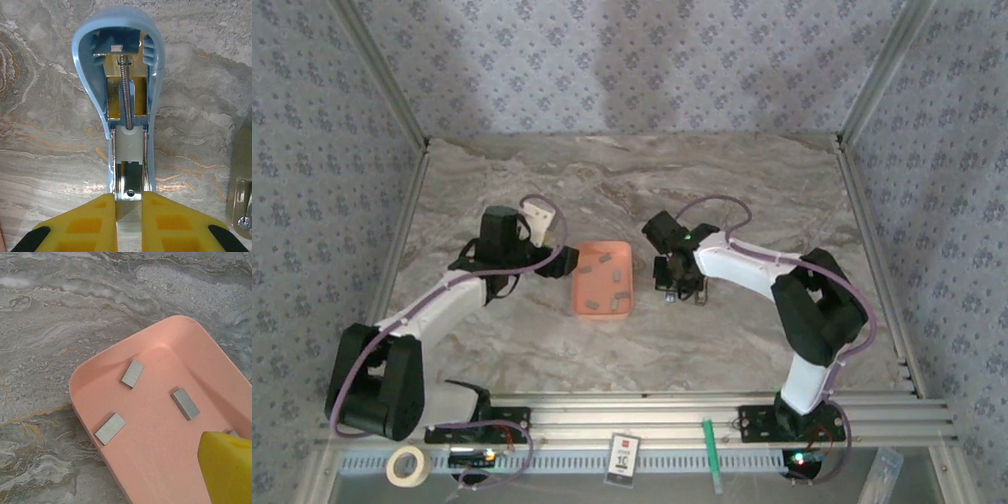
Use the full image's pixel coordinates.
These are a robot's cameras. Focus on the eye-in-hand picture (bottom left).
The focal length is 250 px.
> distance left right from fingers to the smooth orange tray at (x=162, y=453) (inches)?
2.3 inches right
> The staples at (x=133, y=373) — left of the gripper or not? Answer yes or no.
no
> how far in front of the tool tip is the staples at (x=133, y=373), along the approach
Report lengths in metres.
approx. 0.128 metres
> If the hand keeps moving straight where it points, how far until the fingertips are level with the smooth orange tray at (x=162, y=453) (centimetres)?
approx. 8.1 centimetres
